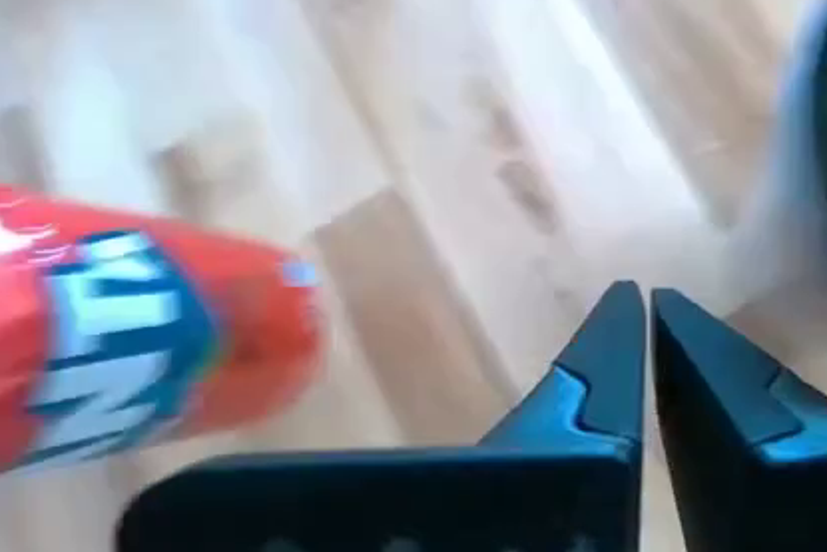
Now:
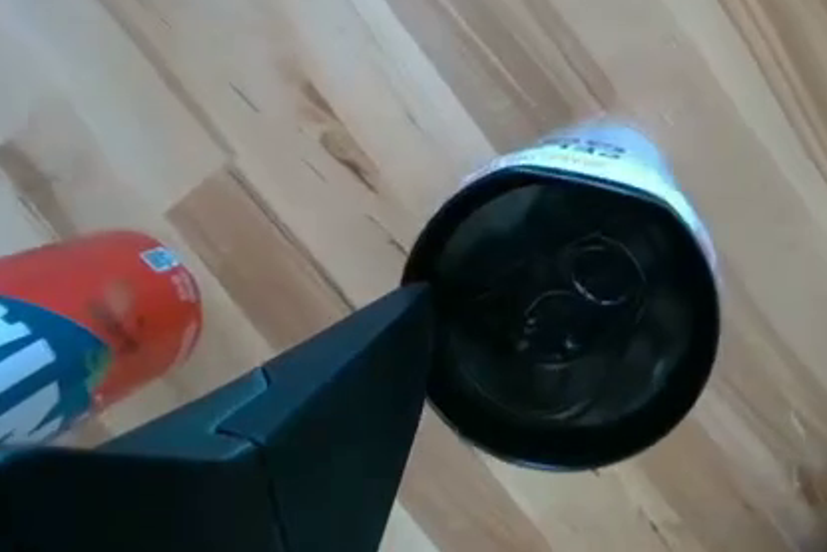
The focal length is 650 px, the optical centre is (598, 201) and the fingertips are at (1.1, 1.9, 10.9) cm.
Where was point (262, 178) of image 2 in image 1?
[426, 205]
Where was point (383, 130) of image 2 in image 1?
[572, 163]
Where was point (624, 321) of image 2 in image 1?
out of view
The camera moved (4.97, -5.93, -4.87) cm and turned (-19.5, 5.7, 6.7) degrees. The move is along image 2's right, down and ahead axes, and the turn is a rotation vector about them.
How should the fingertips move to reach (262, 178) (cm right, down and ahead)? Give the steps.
Same point in image 1: (426, 205)
Lens distortion: small
With the camera's turn undone = (426, 205) rotated by (19.5, -5.7, -6.7) degrees = (331, -1)
Shift in y = -1 - 178 = -179 px
Pixels from centre = -1 - 201 = -202 px
Depth = (focal length · move down - pixels from centre · move ahead) / shift = (650 · (-5.93) - (-202) · (-4.87)) / (-179) = (-3854.5 - 983.74) / (-179) = -4838.24 / (-179) = 27.0 cm
Right of the camera = (x - centre x) · depth / focal length = (262 - 598) · 27.0 / 650 = -14.0 cm
Down from the camera = (y - centre y) · depth / focal length = (178 - 201) · 27.0 / 650 = -1.0 cm
From the fingertips = (right, down, depth) - fingertips = (-14.0, -1.0, 27.0) - (1.1, 1.9, 10.9) = (-15.1, -2.9, 16.1) cm
Between the fingers? no
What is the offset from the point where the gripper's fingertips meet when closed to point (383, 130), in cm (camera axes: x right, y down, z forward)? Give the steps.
Same point in image 1: (572, 163)
Lens distortion: small
With the camera's turn undone = (572, 163) rotated by (19.5, -5.7, -6.7) degrees = (483, -66)
Shift in y = -66 - 130 = -196 px
Pixels from centre = -66 - 201 = -267 px
Depth = (focal length · move down - pixels from centre · move ahead) / shift = (650 · (-5.93) - (-267) · (-4.87)) / (-196) = (-3854.5 - 1300.29) / (-196) = -5154.79 / (-196) = 26.3 cm
Right of the camera = (x - centre x) · depth / focal length = (383 - 598) · 26.3 / 650 = -8.7 cm
Down from the camera = (y - centre y) · depth / focal length = (130 - 201) · 26.3 / 650 = -2.9 cm
From the fingertips = (right, down, depth) - fingertips = (-8.7, -2.9, 26.3) - (1.1, 1.9, 10.9) = (-9.8, -4.8, 15.4) cm
Between the fingers? no
